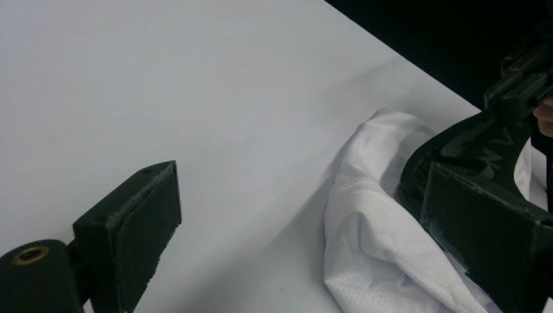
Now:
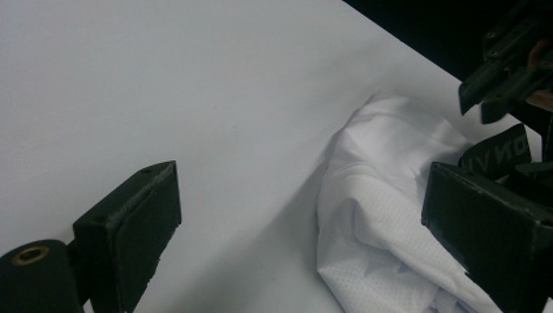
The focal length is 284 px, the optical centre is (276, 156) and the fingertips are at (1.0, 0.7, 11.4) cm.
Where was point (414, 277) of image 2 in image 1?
[417, 291]
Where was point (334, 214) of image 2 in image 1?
[341, 227]
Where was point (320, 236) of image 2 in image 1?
[327, 248]
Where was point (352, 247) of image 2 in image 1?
[358, 259]
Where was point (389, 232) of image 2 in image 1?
[394, 245]
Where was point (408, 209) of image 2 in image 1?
[411, 224]
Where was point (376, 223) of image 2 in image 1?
[382, 236]
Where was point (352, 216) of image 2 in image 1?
[359, 229]
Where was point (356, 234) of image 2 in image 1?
[362, 246]
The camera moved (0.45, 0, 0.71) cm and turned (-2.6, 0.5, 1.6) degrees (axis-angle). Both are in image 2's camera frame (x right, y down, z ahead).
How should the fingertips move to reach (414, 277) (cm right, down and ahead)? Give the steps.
Same point in image 1: (417, 291)
Lens distortion: small
With the camera's turn undone = (417, 291) rotated by (2.6, -0.5, -1.6) degrees = (415, 271)
Parallax in y = 271 − 277 = -6 px, too small to triangulate
Depth by eye ≈ 15.8 cm
Right of the camera = (x − centre x) × depth / focal length = (414 − 276) × 15.8 / 284 = 7.7 cm
Down from the camera = (y − centre y) × depth / focal length = (277 − 156) × 15.8 / 284 = 6.7 cm
Offset = (right, down, depth) − fingertips = (7.7, 6.7, 15.8) − (1.0, 0.7, 11.4) = (6.7, 6.0, 4.4) cm
Between the fingers? no
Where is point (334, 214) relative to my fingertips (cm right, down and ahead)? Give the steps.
Same point in image 1: (341, 227)
Lens distortion: small
With the camera's turn undone = (341, 227) rotated by (2.6, -0.5, -1.6) degrees = (340, 212)
Parallax in x = 340 − 334 = 6 px, too small to triangulate
Depth by eye ≈ 15.1 cm
Right of the camera = (x − centre x) × depth / focal length = (334 − 276) × 15.1 / 284 = 3.1 cm
Down from the camera = (y − centre y) × depth / focal length = (214 − 156) × 15.1 / 284 = 3.1 cm
Offset = (right, down, depth) − fingertips = (3.1, 3.1, 15.1) − (1.0, 0.7, 11.4) = (2.1, 2.4, 3.7) cm
Between the fingers? no
